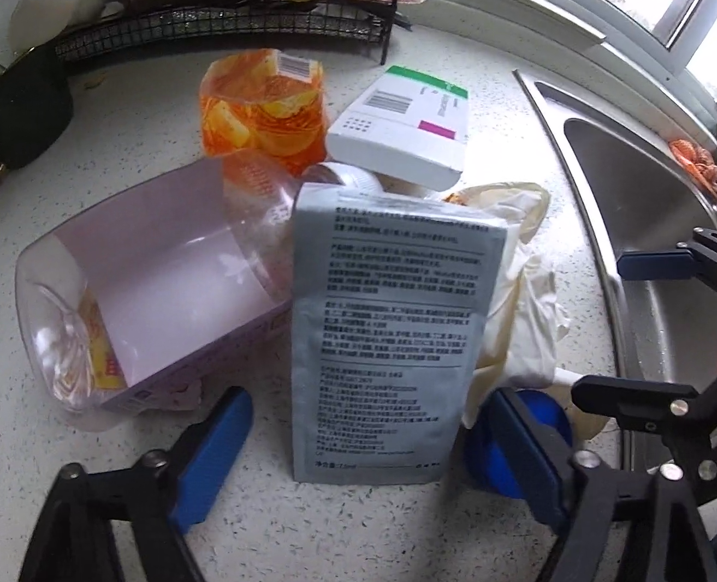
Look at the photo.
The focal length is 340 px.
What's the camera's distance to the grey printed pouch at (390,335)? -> 0.098 m
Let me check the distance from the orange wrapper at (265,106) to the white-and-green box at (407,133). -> 0.058 m
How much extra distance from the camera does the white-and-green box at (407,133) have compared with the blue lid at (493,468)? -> 0.025 m
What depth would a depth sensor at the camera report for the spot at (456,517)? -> 0.110 m
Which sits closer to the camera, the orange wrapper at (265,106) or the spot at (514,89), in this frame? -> the orange wrapper at (265,106)
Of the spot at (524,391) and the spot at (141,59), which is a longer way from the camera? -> the spot at (141,59)
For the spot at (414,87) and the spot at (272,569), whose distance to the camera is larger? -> the spot at (414,87)
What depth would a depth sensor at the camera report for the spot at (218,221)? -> 0.105 m
